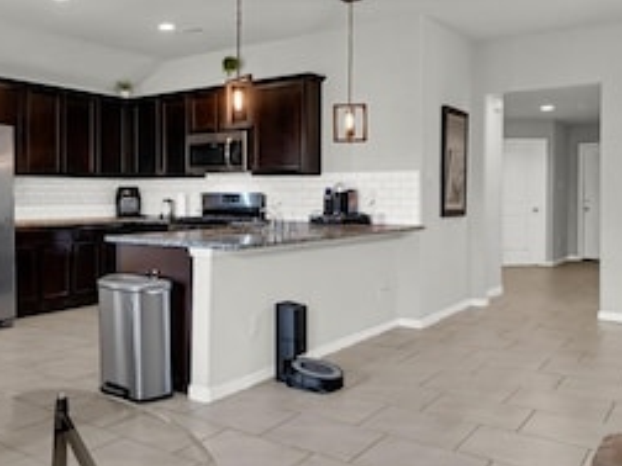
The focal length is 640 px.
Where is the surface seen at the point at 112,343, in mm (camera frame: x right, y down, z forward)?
(-1163, 653, 3596)

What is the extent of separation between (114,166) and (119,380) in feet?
13.1

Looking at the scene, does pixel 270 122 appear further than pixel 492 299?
No

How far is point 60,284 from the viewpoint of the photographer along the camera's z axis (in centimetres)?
599

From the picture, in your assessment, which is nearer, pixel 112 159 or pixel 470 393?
pixel 470 393

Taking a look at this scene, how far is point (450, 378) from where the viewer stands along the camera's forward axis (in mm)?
4508

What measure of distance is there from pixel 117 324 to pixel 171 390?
20.1 inches

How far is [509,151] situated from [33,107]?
7.88m

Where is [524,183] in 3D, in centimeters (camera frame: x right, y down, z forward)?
(312, -81, 1154)

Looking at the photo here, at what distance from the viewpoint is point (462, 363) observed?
4920mm

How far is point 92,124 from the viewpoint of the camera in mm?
6706

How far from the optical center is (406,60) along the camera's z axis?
19.9 ft

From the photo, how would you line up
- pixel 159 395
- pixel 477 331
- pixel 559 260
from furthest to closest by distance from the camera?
pixel 559 260 → pixel 477 331 → pixel 159 395

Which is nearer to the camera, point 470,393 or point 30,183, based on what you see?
point 470,393

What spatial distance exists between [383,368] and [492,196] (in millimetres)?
3801

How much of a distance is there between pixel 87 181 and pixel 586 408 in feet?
16.8

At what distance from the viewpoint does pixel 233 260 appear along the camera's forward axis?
12.6ft

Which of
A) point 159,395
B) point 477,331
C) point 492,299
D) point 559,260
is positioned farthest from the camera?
point 559,260

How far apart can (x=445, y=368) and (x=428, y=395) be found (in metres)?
0.69

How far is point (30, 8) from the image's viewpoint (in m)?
4.93

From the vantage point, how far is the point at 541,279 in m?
9.93

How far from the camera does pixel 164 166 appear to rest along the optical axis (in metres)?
7.06

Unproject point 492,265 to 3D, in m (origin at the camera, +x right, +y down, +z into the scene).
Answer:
(1.85, 0.34, 8.10)
